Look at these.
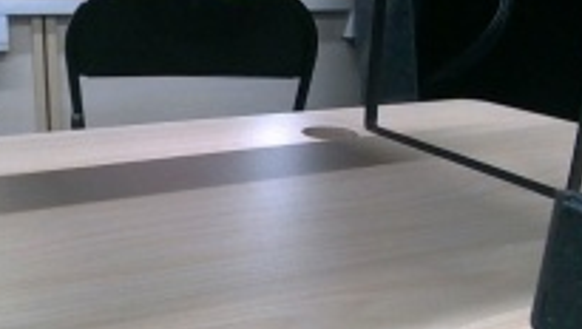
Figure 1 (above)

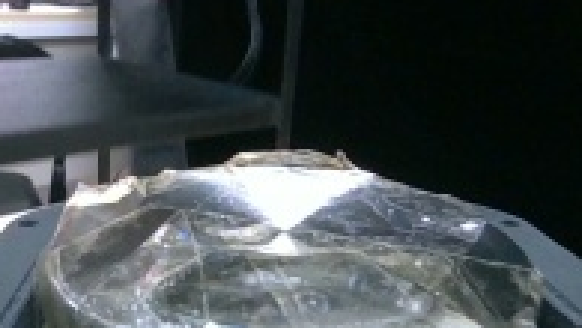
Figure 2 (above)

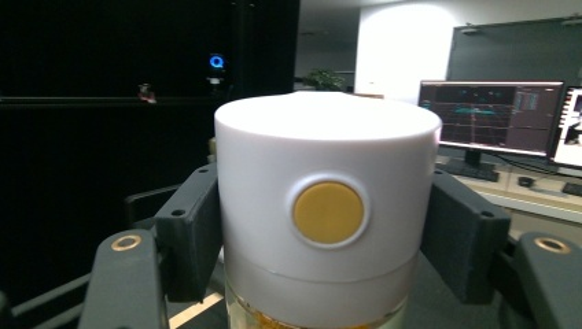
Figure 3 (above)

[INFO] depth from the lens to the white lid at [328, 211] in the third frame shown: 3 inches
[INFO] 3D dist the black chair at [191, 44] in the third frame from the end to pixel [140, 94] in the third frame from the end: 20 inches
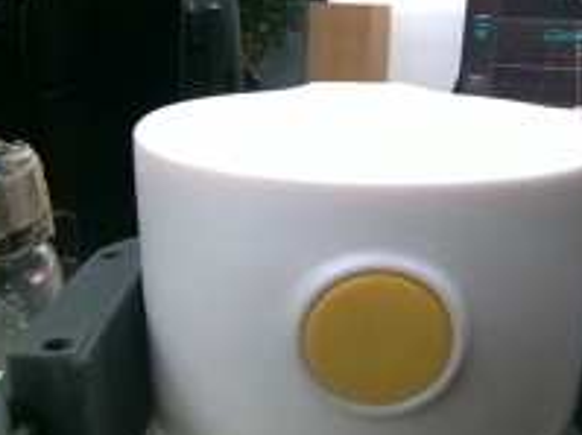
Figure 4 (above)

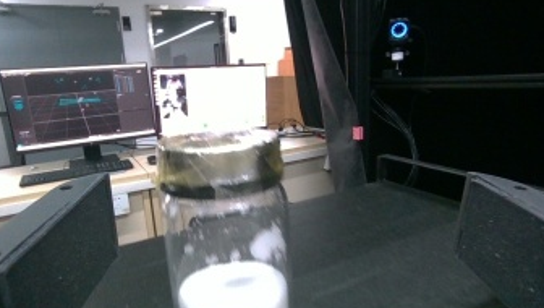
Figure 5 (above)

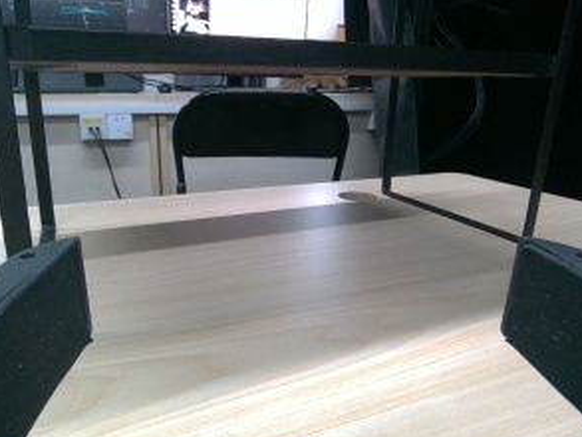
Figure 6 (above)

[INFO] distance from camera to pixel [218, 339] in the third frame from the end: 3 inches
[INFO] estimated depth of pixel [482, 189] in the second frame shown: 54 inches
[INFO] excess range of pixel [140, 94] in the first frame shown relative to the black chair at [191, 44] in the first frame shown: 19 inches
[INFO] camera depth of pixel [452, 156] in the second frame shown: 55 inches
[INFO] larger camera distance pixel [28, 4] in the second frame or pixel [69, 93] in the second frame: pixel [28, 4] in the second frame
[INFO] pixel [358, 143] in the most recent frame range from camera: 71 inches
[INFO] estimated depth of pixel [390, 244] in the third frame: 3 inches
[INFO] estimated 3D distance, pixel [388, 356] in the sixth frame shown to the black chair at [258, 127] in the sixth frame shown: 33 inches
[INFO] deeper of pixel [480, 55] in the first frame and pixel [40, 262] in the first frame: pixel [480, 55] in the first frame
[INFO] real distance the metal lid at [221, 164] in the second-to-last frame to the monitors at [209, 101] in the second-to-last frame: 68 inches
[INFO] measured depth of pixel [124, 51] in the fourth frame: 57 inches
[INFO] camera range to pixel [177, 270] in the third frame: 3 inches
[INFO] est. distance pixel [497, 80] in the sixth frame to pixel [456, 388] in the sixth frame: 60 inches
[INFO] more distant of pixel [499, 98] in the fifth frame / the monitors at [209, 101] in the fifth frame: the monitors at [209, 101] in the fifth frame
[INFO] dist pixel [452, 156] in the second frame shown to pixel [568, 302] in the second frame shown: 53 inches
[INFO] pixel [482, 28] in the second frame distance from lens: 51 inches
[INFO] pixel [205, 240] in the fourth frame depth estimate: 3 inches
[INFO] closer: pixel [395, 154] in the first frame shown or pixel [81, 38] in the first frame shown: pixel [395, 154] in the first frame shown
